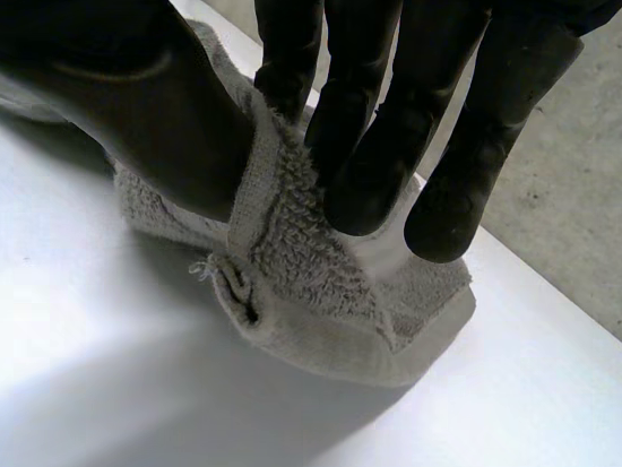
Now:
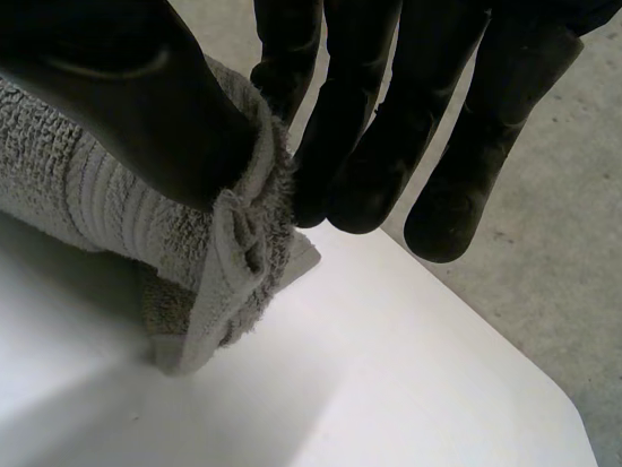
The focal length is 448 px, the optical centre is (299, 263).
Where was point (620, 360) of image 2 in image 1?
out of view
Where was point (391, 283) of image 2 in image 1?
[563, 337]
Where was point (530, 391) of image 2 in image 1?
out of view
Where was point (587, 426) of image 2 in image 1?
out of view
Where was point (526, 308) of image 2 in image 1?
out of view
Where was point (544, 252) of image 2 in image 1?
out of view
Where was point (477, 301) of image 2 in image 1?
out of view
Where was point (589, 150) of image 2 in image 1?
out of view
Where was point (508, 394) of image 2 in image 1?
out of view
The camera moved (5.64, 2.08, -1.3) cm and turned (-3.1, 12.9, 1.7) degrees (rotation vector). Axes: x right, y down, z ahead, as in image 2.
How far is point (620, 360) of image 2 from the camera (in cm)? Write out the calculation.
Match in image 1: out of view, so can't triangulate
Estimated depth ≈ 60.6 cm
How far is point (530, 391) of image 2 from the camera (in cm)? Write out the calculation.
Match in image 1: out of view, so can't triangulate
Estimated depth ≈ 53.3 cm
